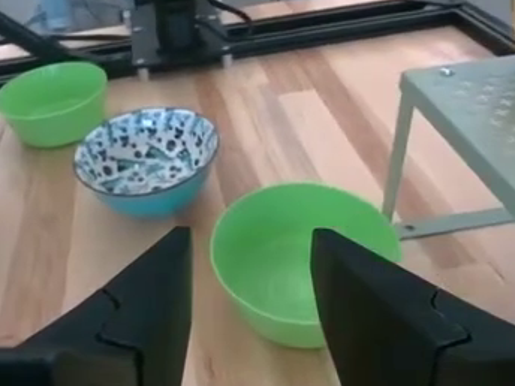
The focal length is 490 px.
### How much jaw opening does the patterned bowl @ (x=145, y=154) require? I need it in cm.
11.3 cm

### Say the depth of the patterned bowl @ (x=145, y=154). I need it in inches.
17.6 in

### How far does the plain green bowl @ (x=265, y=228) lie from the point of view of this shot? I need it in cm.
36.0 cm

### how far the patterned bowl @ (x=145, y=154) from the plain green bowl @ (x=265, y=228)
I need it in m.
0.144 m

